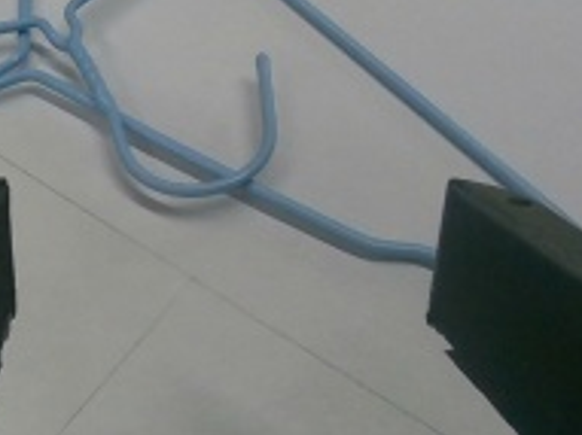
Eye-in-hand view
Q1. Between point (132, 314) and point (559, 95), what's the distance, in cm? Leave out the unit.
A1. 15.4

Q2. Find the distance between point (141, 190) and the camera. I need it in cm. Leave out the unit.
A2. 19.7

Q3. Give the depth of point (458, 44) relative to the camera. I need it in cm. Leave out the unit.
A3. 24.3

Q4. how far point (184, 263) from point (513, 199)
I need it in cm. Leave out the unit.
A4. 10.5

